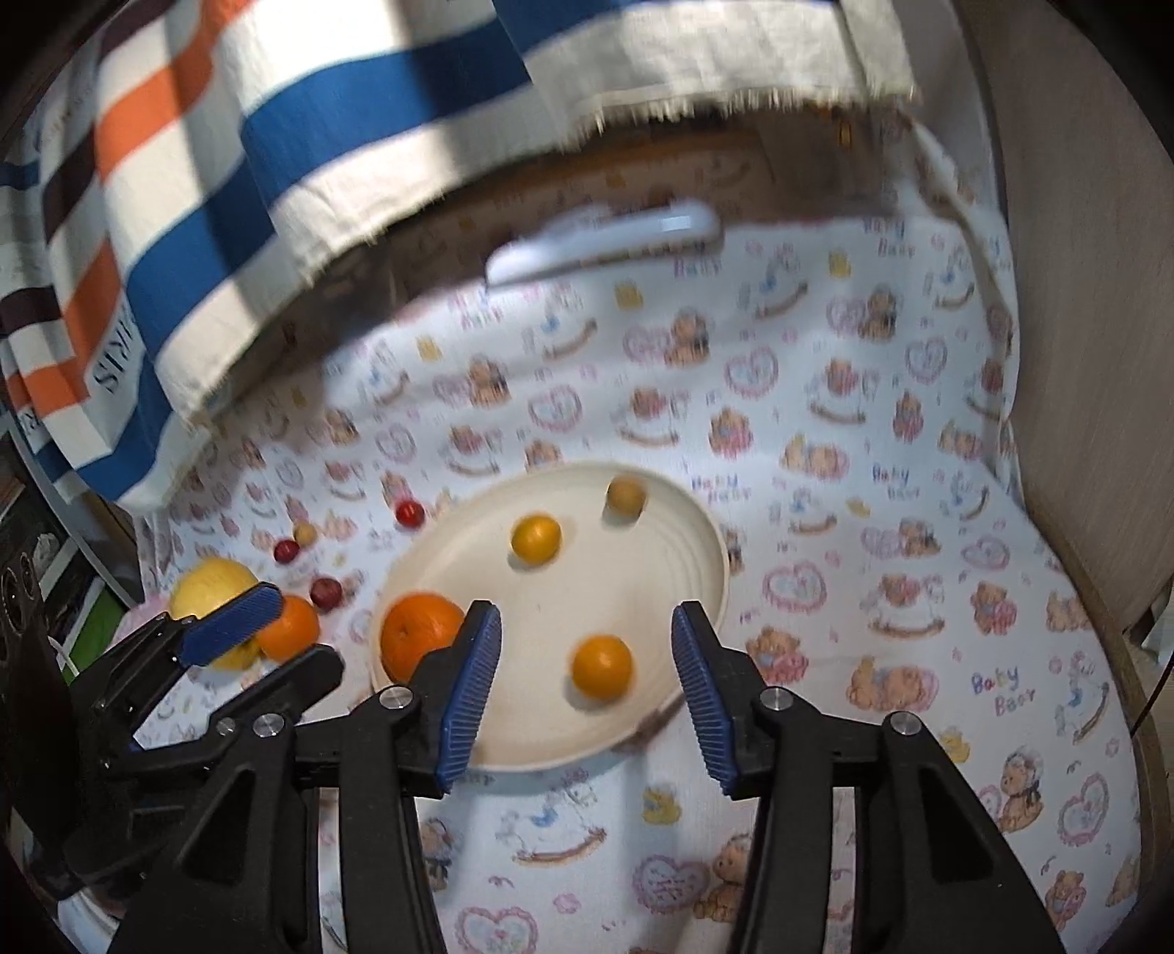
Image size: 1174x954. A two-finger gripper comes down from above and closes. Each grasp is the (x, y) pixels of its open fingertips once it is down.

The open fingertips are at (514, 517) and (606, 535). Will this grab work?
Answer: No

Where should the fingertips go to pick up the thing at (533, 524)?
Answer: [[495, 542], [590, 563]]

